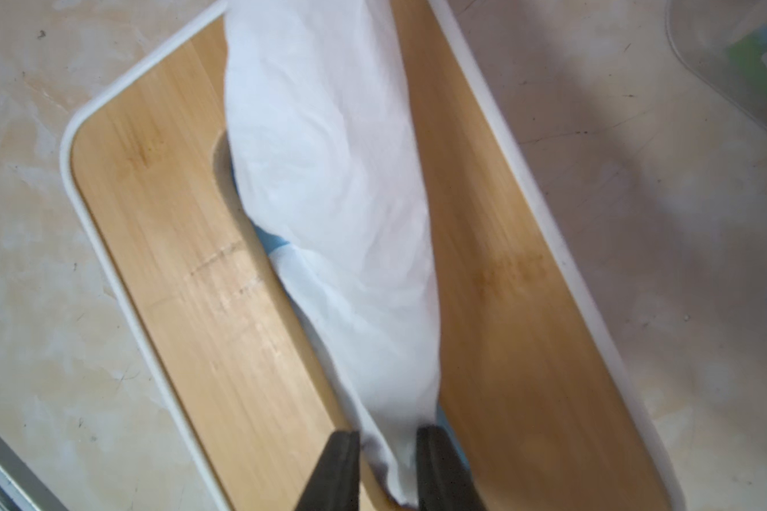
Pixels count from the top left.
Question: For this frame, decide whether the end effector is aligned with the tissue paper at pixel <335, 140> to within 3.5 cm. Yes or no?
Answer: no

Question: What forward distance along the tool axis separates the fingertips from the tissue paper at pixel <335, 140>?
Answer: The along-axis distance from the fingertips to the tissue paper at pixel <335, 140> works out to 1.4 cm.

